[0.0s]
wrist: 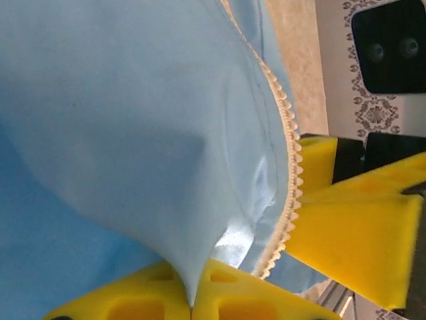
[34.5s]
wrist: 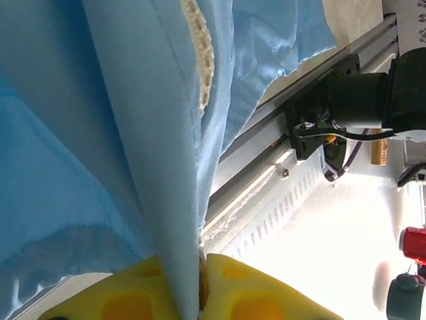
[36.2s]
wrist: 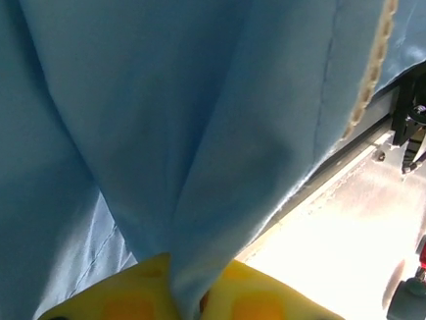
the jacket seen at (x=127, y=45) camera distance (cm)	9.3
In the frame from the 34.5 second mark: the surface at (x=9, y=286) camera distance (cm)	18.5
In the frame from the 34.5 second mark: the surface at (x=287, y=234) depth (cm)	42.0
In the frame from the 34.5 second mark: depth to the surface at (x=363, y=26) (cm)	56.0
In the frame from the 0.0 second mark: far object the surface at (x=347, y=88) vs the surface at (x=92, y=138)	surface at (x=347, y=88)
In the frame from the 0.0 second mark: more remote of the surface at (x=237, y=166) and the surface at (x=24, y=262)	surface at (x=24, y=262)
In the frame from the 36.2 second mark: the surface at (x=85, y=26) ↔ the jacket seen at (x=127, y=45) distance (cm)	1.1
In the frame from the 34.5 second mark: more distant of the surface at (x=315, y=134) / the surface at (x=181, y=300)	surface at (x=315, y=134)
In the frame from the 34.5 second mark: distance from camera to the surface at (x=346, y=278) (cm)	56.6
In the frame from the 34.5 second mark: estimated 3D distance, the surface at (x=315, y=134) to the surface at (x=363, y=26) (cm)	23.9
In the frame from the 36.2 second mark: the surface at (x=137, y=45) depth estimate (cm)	9.3
